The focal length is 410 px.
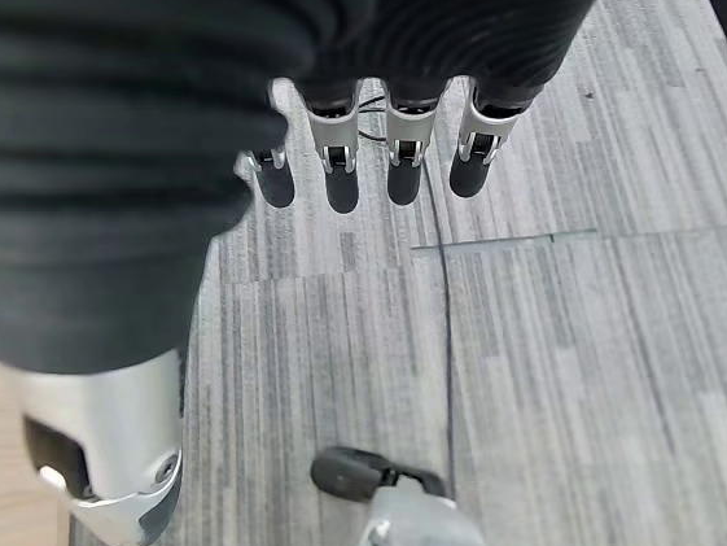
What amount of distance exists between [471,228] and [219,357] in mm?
448

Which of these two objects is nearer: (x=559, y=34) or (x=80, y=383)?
(x=80, y=383)

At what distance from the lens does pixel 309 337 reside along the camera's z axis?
61.6 centimetres

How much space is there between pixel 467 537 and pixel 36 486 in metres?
0.489

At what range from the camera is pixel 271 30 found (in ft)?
0.175

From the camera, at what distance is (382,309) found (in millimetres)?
639

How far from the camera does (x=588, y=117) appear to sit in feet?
2.540

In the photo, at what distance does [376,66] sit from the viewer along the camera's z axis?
8.3cm

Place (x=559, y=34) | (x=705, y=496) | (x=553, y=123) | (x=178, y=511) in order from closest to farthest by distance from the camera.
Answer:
(x=559, y=34)
(x=178, y=511)
(x=705, y=496)
(x=553, y=123)

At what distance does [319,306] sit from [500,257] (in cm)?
30.0

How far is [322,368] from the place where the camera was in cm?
60.4

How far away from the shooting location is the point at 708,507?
1.921 feet

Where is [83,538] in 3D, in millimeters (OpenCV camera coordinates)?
(-377, 358, 506)

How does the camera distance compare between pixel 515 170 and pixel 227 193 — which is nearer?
pixel 227 193

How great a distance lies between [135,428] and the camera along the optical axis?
0.061 m

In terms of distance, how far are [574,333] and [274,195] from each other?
0.604 metres

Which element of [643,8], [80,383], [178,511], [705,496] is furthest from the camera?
[643,8]

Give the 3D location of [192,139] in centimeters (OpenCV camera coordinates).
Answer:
(-2.2, -1.7, 5.1)

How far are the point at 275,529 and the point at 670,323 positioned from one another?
65.6 centimetres

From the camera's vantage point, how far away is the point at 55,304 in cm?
4.6

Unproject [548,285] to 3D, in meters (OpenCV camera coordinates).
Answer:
(0.286, 0.021, 0.669)

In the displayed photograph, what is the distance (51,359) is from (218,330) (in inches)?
23.44

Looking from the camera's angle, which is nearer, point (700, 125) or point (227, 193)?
point (227, 193)
